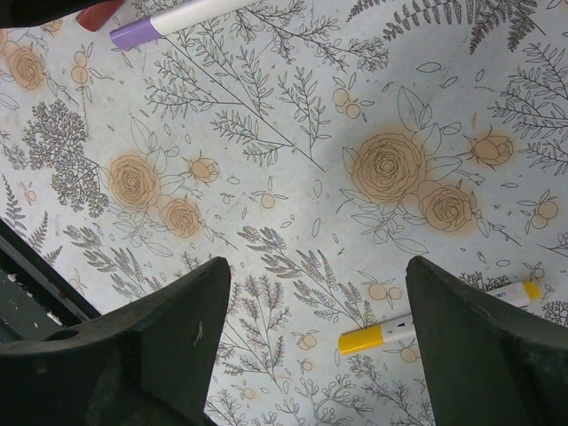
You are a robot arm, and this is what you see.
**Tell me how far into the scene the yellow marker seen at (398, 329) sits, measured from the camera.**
227 millimetres.

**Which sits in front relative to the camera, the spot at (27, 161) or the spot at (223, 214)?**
The spot at (223, 214).

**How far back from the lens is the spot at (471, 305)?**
88 millimetres.

